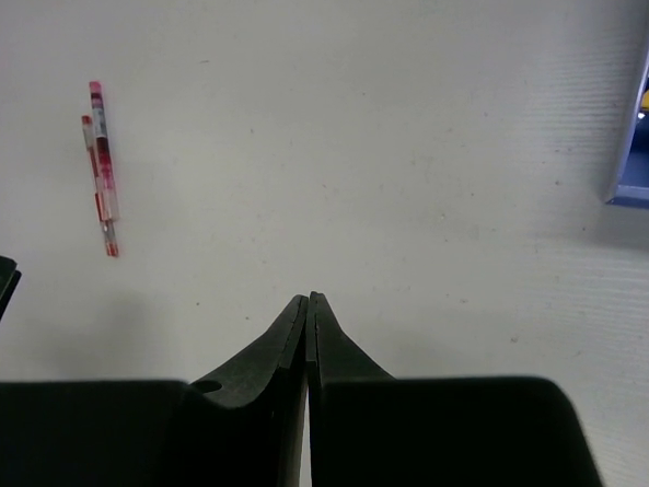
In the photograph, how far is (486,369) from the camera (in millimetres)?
253

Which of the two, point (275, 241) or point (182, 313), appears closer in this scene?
point (275, 241)

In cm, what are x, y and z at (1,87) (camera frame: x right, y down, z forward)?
(-40.4, -19.6, 53.7)

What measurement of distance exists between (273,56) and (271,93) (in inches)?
1.09

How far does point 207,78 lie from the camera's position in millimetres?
359

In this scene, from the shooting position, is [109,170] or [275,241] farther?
[109,170]

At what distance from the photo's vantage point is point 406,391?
1.29 inches

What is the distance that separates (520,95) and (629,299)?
0.401 feet

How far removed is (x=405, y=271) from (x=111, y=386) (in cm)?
25.2

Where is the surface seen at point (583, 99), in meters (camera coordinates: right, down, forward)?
(0.136, -0.076, 0.225)

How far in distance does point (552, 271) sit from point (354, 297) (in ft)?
0.402

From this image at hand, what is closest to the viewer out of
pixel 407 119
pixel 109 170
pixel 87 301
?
pixel 407 119

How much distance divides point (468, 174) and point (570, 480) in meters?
0.244

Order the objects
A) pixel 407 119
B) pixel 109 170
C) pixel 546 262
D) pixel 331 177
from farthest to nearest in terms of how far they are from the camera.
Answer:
pixel 109 170
pixel 331 177
pixel 407 119
pixel 546 262

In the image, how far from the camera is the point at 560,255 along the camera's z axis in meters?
0.232

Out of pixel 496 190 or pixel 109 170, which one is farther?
pixel 109 170

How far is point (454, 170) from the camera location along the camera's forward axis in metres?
0.260

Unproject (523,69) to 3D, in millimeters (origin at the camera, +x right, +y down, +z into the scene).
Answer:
(111, -97, 239)

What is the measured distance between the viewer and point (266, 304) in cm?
33.3

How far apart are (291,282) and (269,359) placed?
9.20 inches

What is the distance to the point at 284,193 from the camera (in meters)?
0.323

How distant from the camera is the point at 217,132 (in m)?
0.355

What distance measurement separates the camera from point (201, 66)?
1.189 feet
